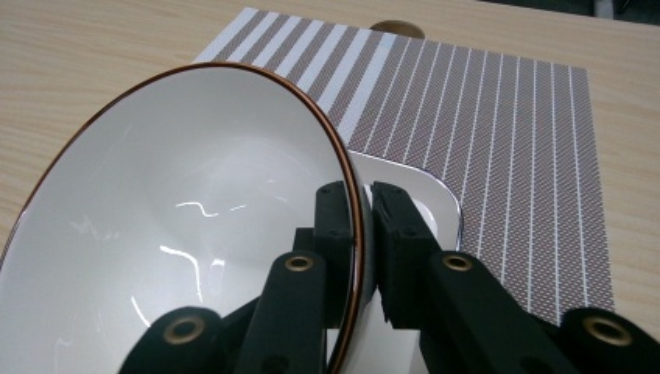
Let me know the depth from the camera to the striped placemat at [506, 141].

About 22.0cm.

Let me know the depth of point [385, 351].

About 14.8cm.

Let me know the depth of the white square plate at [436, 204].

About 18.1cm.

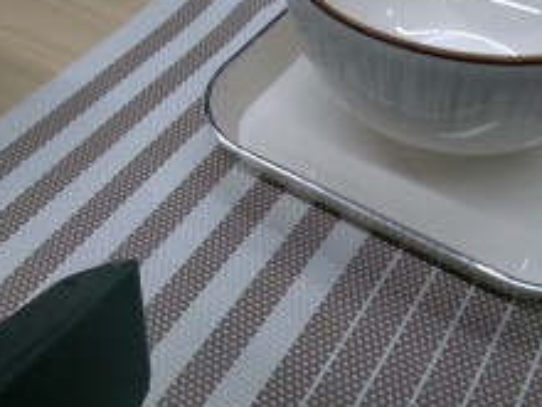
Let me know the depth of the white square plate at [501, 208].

About 17.1cm.

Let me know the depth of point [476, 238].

About 16.5cm.

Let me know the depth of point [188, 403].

About 14.9cm.

